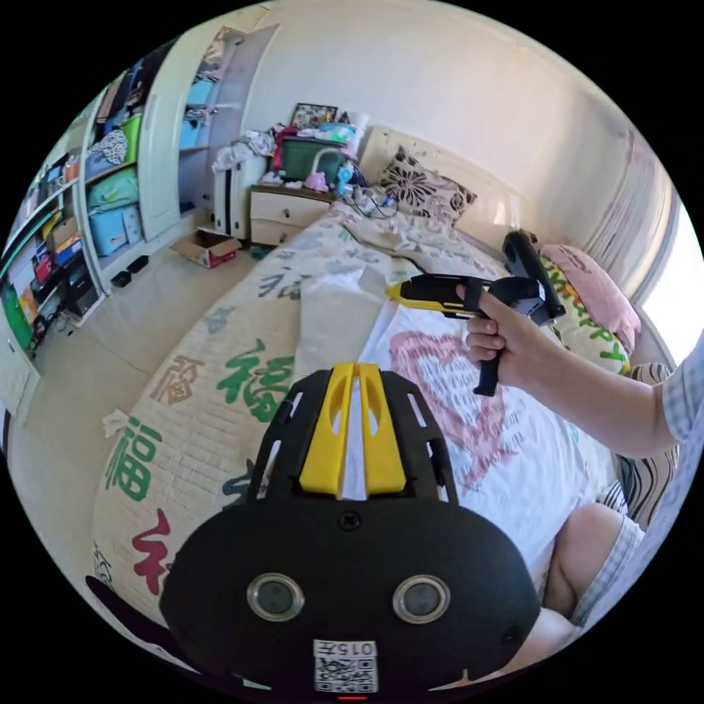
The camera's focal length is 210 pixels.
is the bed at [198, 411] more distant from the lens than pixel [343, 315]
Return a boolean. false
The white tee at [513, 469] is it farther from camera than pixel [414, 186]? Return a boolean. false
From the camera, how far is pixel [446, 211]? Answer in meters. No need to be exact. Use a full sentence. The camera is separated from pixel [446, 211] by 0.99 m.
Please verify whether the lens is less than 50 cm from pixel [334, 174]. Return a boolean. false
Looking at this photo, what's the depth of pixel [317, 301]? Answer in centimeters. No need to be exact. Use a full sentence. Measured from the camera, pixel [317, 301] is 34 cm away.
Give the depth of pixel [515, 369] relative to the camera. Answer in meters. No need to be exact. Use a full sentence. The range from the camera to pixel [515, 369] is 0.16 m.
